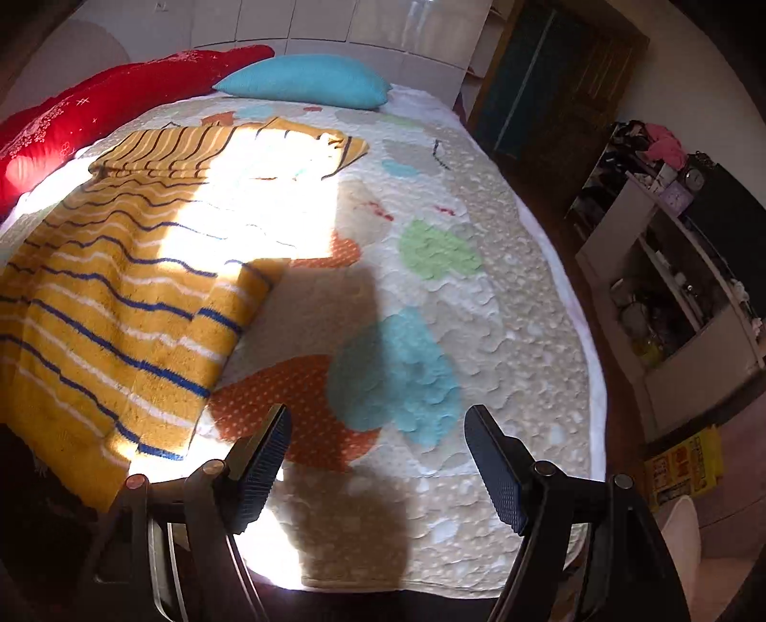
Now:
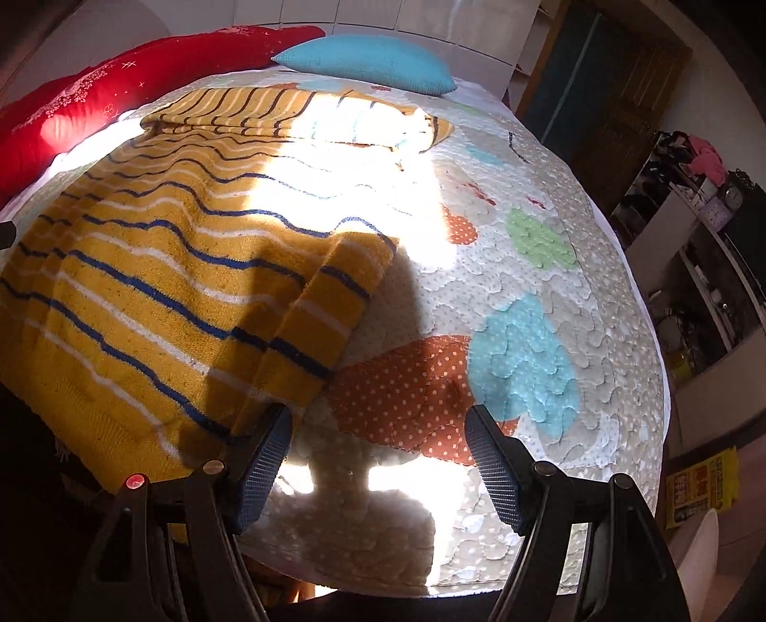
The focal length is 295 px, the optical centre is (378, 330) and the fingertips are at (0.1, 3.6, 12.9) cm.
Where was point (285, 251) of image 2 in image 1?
[181, 295]
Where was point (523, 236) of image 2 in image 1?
[420, 247]
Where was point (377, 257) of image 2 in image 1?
[248, 293]
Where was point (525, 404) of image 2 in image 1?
[389, 415]
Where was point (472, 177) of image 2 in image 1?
[376, 194]
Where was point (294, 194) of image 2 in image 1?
[197, 238]
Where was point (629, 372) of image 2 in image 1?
[536, 373]
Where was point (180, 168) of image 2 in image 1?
[113, 220]
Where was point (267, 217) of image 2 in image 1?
[172, 264]
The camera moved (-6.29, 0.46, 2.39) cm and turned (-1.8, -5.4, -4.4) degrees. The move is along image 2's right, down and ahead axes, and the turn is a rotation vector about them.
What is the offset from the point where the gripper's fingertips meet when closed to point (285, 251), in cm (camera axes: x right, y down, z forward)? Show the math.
Same point in image 1: (181, 295)
Lens distortion: too large to triangulate
Depth ≈ 15.4 cm
Right of the camera ≈ -5.2 cm
Down from the camera ≈ -4.4 cm
From the fingertips = (right, down, depth) - fingertips = (-5.2, -4.4, 15.4) - (0.1, 3.6, 12.9) = (-5.3, -8.0, 2.5) cm
Between the fingers? no
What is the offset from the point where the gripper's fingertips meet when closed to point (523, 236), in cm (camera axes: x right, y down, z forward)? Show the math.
Same point in image 1: (420, 247)
Lens distortion: too large to triangulate
Depth ≈ 23.0 cm
Right of the camera ≈ 13.0 cm
Down from the camera ≈ -8.4 cm
From the fingertips = (right, down, depth) - fingertips = (13.0, -8.4, 23.0) - (0.1, 3.6, 12.9) = (12.9, -12.0, 10.1) cm
Between the fingers? no
